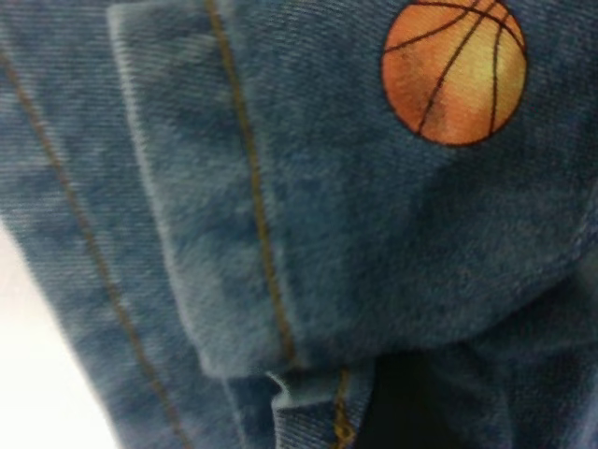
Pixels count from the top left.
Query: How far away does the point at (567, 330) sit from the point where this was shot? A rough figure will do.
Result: About 0.11 m.
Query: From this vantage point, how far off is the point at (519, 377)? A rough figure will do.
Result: About 0.11 m.
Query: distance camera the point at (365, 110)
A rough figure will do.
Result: About 0.10 m.
